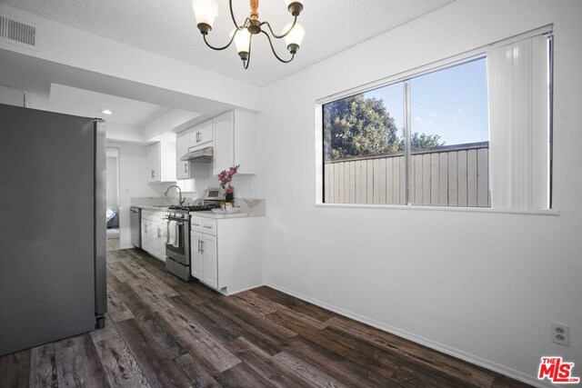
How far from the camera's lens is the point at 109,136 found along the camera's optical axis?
17.7 ft

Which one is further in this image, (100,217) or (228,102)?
(228,102)

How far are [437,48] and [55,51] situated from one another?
301 centimetres

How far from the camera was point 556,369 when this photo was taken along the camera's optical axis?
162cm

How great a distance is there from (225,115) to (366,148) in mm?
1984

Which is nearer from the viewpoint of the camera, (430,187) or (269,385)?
(269,385)

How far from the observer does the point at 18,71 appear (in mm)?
2336

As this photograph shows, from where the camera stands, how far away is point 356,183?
9.02ft

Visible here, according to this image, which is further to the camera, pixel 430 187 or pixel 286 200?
pixel 286 200

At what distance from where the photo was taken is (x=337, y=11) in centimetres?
208

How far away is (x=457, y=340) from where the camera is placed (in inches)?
77.5

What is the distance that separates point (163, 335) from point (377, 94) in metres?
2.88

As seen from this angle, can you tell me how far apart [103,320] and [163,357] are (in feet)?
2.87

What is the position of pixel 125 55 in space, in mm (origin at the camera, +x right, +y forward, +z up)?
(-1532, 2496, 1276)

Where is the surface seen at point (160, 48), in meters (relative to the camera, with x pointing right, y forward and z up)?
(-1.25, 2.60, 1.40)

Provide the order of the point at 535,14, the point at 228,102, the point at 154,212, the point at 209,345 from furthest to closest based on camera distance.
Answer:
1. the point at 154,212
2. the point at 228,102
3. the point at 209,345
4. the point at 535,14

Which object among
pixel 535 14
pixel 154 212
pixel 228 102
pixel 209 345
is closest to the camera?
pixel 535 14

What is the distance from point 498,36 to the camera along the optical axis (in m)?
1.79

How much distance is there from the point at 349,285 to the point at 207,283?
1.72m

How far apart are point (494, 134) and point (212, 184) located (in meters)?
3.93

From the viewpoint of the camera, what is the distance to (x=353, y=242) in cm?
260

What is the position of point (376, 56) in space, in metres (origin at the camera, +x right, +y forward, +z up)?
(0.77, 2.42, 1.23)

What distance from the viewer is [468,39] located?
1.92 m
